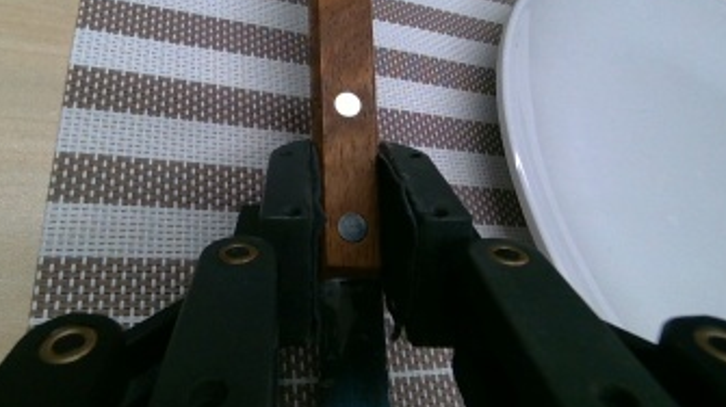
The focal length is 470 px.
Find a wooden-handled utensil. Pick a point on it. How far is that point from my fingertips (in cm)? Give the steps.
Where the fingertips would meet: pixel (347, 191), depth ≈ 11.4 cm
Wooden-handled utensil: pixel (343, 85), depth ≈ 9.7 cm
Forward = object depth - fingertip depth = 9.7 - 11.4 = -1.7 cm
Right of the fingertips ≈ -0.2 cm
Down from the fingertips ≈ -2.3 cm
Distance = √(forward² + right² + down²) = √((-1.7)² + (-0.2)² + (-2.3)²) = 2.9 cm
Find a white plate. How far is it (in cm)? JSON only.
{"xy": [649, 150], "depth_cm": 16.2}
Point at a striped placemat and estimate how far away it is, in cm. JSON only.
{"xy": [174, 96], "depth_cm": 11.5}
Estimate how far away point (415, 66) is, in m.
0.148
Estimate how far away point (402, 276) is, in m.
0.080
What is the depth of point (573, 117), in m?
0.155
